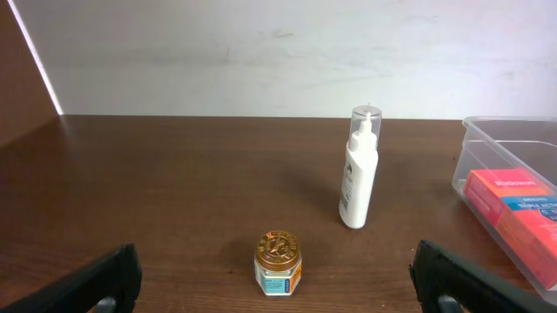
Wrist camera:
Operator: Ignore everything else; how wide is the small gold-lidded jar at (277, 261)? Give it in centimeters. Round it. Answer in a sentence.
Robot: The span of the small gold-lidded jar at (277, 261) from edge to edge is 4 centimeters.
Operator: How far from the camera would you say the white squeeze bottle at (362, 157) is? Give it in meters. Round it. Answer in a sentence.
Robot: The white squeeze bottle at (362, 157) lies at roughly 0.30 meters from the camera.
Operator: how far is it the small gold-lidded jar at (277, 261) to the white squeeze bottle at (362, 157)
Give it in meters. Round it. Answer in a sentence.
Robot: Taking depth into account, the small gold-lidded jar at (277, 261) and the white squeeze bottle at (362, 157) are 0.14 meters apart.
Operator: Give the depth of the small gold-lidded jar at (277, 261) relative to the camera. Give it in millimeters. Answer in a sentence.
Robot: The depth of the small gold-lidded jar at (277, 261) is 247 millimeters.
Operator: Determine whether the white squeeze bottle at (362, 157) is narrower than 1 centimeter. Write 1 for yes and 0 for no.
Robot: 0
